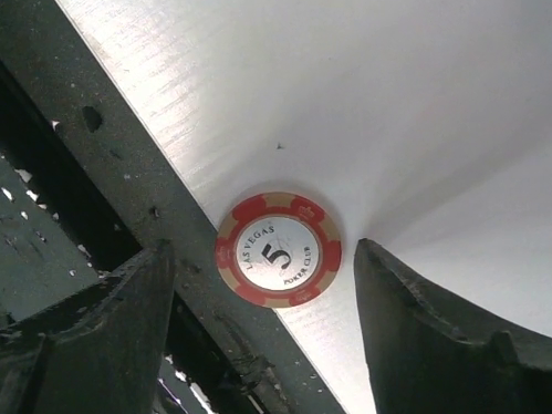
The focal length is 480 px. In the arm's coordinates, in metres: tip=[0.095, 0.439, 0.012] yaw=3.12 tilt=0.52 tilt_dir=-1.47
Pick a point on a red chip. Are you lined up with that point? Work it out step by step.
Red chip: pixel (280, 254)
Spot straight below the gripper: (265, 243)
Error right in the picture ≈ 0.004 m
Error up in the picture ≈ -0.003 m
Picture right, in the arm's axes = (cos(yaw), sin(yaw)) = (cos(3.12), sin(3.12)) = (-1.000, 0.022)
Picture up, in the arm's axes = (-sin(yaw), cos(yaw)) = (-0.022, -1.000)
Move = error right * picture right + error up * picture up = 0.004 * (-1.000, 0.022) + (-0.003) * (-0.022, -1.000) = (-0.004, 0.003) m
Goal = tip + move = (0.095, 0.439) + (-0.004, 0.003) = (0.091, 0.442) m
Distance to move = sqrt((-0.004)^2 + 0.003^2) = 0.005 m
Lined up (within 0.02 m)? 0.005 < 0.02, so yes
